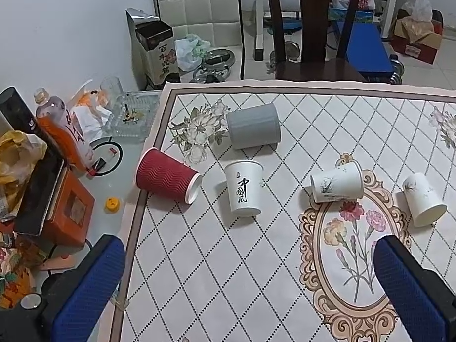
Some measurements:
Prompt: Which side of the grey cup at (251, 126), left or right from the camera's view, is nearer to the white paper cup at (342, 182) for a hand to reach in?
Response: Right

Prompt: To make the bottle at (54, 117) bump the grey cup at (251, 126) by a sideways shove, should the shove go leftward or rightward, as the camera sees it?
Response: Rightward

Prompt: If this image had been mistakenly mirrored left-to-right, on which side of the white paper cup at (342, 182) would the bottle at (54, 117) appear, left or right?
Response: Right

